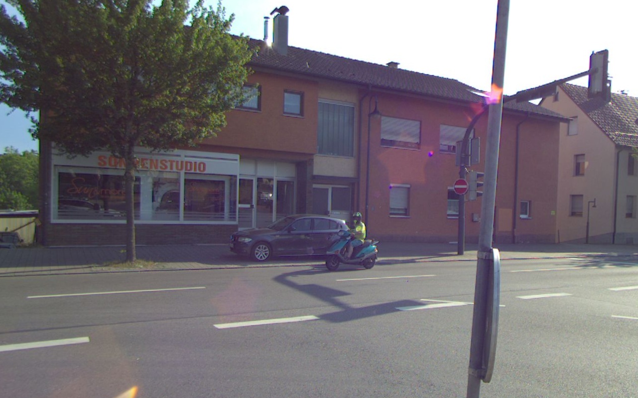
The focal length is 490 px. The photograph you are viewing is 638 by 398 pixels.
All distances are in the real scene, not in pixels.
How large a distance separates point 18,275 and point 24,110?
417cm

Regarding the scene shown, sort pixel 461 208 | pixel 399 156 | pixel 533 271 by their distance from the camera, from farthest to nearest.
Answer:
pixel 461 208, pixel 399 156, pixel 533 271

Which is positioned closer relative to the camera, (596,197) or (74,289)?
(74,289)

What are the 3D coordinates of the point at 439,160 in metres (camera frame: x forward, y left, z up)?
(24.50, -6.06, 1.83)

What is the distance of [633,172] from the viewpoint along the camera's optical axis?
31040mm

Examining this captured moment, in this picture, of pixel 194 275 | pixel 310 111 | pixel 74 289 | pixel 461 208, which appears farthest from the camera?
pixel 461 208

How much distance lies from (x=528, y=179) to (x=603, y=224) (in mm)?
7324

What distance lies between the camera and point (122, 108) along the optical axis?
42.5 ft

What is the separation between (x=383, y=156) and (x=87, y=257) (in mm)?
13477

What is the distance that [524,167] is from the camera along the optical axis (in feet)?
89.5

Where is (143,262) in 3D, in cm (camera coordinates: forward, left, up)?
(1360, 472, -165)

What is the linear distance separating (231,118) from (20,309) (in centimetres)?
1288

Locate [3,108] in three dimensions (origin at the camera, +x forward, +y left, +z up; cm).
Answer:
(1378, 839, 230)

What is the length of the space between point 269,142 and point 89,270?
9508 mm

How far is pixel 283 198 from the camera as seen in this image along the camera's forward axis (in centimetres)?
2314

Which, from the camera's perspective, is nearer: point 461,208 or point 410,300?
point 410,300

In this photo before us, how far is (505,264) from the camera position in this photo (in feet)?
49.4

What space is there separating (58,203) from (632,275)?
17749mm

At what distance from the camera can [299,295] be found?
8801 mm

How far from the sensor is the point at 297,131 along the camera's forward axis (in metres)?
20.7

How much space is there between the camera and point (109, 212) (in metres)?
17.8

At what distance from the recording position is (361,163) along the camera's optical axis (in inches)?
882

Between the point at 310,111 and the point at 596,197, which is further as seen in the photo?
the point at 596,197
